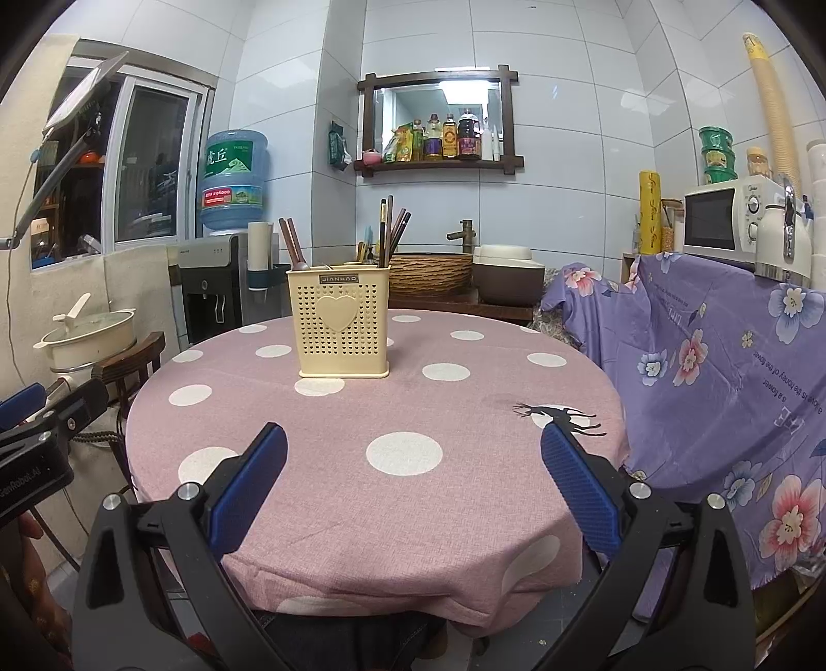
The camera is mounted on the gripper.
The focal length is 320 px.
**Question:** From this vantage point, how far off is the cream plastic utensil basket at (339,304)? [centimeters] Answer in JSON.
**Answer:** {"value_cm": 41.5}

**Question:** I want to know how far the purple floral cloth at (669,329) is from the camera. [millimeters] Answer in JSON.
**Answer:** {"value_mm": 761}

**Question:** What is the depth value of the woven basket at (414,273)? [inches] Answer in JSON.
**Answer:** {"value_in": 40.9}

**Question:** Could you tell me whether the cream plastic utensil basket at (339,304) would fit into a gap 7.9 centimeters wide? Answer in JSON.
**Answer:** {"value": false}

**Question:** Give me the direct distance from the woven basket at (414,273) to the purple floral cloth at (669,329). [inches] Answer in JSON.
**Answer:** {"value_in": 34.4}

